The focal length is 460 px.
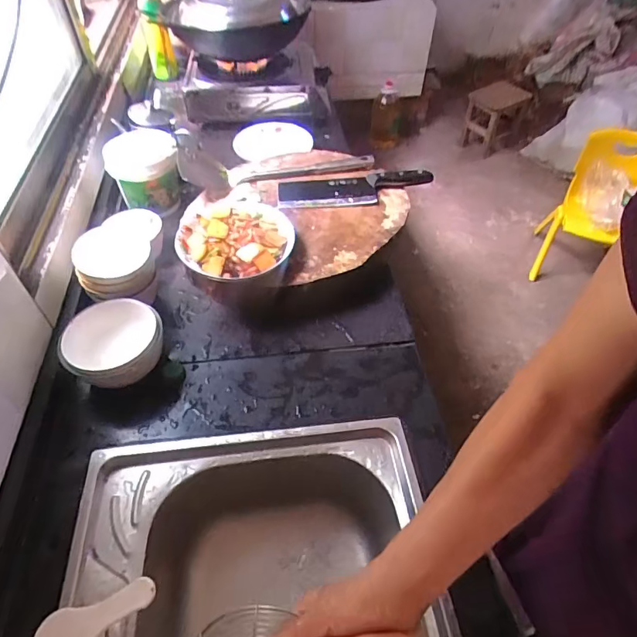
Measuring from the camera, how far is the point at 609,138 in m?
1.63

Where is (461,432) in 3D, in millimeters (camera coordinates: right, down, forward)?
(462, 367, 1485)

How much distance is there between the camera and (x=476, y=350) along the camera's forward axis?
1.70 metres

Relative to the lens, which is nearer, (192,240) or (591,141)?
(192,240)

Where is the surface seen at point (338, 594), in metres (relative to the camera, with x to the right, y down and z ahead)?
(0.016, 0.223, 0.374)

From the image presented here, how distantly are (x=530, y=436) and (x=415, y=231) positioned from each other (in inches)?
63.26

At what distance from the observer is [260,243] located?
28.15 inches

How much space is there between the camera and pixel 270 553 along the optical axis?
2.267ft

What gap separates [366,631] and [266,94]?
1.06 meters

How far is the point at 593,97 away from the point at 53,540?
2590 mm

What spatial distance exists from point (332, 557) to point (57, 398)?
18.50 inches

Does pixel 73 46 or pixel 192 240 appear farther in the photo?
pixel 73 46

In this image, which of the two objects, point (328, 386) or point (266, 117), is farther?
point (266, 117)

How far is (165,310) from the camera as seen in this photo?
31.39 inches

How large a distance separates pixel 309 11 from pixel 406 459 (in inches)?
43.84

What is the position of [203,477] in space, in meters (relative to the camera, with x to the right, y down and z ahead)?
(-0.154, 0.213, 0.618)

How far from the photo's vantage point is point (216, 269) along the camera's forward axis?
69.6cm

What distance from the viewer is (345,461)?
0.64m

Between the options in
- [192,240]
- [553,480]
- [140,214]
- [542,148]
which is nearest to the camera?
[553,480]

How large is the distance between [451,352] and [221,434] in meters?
1.23

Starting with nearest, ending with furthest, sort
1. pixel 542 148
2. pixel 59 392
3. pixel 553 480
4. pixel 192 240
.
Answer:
pixel 553 480 < pixel 59 392 < pixel 192 240 < pixel 542 148

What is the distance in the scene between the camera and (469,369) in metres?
1.65

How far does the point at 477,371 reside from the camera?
1645 mm
